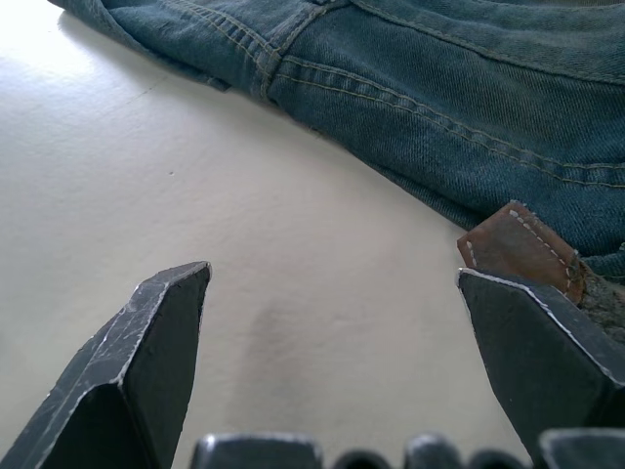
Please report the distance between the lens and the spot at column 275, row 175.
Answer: 6.3 inches
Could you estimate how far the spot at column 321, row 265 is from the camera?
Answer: 5.3 inches
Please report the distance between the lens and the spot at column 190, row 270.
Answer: 3.8 inches
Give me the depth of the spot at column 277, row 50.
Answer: 6.9 inches
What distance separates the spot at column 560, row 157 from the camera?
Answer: 5.7 inches
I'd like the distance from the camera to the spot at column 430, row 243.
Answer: 5.5 inches
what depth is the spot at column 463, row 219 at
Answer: 5.8 inches
